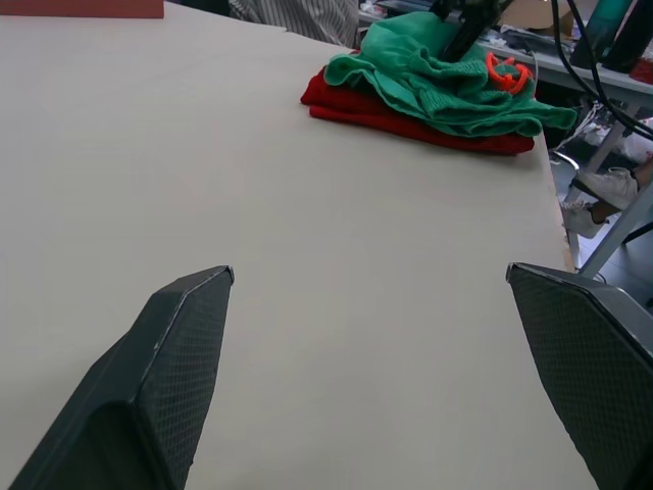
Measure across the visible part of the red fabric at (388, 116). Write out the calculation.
Actual span ≈ 20.6 cm
Endpoints: (306, 89), (501, 153)
Span in pixels = √((501 - 306)² + (153 - 89)²) = 205 px
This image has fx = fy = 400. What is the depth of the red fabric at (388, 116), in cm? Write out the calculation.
Depth = focal length × actual span / span in pixels = 400 × 20.6 / 205 = 40.2 cm
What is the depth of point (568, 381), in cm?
7.6
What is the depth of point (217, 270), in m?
0.10
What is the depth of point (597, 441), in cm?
6.8
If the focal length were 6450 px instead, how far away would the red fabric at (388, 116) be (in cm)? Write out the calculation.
Depth = focal length × actual span / span in pixels = 6450 × 20.6 / 205 = 648.1 cm
